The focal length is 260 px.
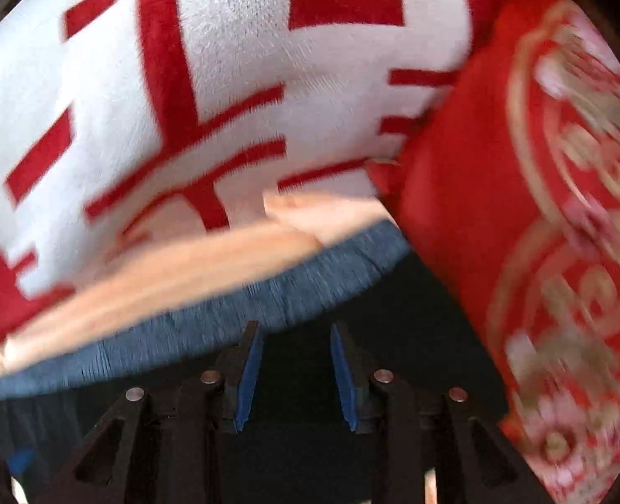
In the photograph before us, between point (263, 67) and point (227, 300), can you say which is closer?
point (263, 67)

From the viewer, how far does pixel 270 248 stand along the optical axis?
157 mm

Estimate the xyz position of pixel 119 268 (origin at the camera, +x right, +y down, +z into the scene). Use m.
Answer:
(-0.147, 0.011, 0.158)

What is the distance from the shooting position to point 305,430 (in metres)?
0.107

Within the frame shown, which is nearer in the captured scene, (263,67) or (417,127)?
(263,67)

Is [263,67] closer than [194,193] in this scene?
Yes

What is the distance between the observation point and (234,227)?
0.163 m

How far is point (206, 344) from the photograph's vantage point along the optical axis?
0.130 metres

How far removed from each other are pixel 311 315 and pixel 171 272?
9.6cm

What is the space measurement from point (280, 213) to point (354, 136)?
0.223ft

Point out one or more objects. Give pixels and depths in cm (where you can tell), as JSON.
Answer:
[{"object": "peach cloth", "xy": [177, 267], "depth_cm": 15.3}, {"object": "grey-blue band", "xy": [218, 313]}, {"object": "black pants", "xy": [405, 313], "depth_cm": 13.3}, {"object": "red cushion", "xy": [551, 188]}]

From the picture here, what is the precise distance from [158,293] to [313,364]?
109mm

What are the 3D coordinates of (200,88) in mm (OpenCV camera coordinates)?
(-44, -68, 82)

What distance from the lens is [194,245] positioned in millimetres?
159

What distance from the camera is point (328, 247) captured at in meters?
0.155

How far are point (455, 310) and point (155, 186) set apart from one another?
0.591 ft

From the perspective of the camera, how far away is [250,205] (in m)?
0.162

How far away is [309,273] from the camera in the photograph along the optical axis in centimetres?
14.8
